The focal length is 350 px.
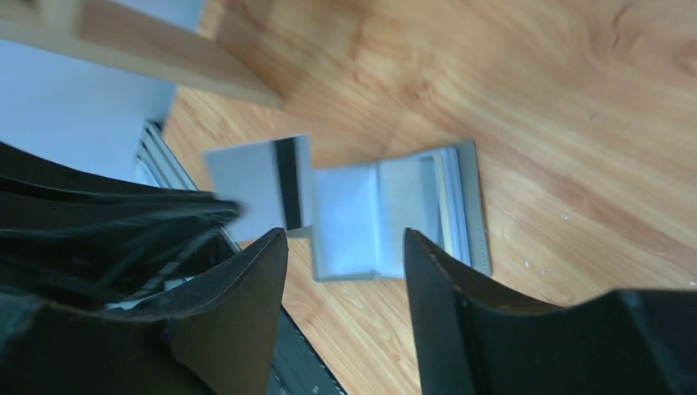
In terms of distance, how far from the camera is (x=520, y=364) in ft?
0.172

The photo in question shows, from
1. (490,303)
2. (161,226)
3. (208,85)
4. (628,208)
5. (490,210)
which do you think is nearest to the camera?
(490,303)

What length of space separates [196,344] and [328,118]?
32.0 cm

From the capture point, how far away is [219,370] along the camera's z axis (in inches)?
2.88

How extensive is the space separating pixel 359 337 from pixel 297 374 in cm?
10.0

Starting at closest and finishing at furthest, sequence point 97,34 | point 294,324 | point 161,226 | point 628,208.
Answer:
point 161,226 < point 628,208 < point 97,34 < point 294,324

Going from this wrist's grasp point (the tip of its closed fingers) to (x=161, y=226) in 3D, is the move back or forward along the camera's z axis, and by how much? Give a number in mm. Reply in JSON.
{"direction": "forward", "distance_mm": 38}

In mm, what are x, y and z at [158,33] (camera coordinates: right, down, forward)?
(-204, -177, 381)

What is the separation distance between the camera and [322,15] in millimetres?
370

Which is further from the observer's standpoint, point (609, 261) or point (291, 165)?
point (609, 261)

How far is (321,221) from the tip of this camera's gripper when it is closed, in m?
0.162

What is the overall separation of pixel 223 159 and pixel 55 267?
9.2cm

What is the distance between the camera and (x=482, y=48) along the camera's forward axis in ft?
0.867

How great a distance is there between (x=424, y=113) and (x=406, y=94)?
0.084 feet

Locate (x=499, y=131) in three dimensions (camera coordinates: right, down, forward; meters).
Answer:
(0.112, -0.047, 0.255)

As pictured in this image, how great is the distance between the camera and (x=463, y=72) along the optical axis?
0.895 ft

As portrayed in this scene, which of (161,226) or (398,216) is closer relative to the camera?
(161,226)

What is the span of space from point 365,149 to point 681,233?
226mm

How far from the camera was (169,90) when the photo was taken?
63.6cm

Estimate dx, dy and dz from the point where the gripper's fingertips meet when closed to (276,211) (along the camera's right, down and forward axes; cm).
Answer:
(-3.5, -0.9, 6.1)

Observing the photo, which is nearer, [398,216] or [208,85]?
[398,216]

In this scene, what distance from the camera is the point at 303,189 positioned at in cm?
20.1

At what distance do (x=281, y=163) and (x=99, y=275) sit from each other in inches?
4.39

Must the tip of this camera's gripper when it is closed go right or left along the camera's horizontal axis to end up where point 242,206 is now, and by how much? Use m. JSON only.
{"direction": "left", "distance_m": 0.054}

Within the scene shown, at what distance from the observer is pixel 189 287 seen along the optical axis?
85mm

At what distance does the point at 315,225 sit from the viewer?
1.019 ft

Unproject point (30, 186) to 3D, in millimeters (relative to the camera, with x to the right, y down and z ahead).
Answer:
(-140, -4, 155)
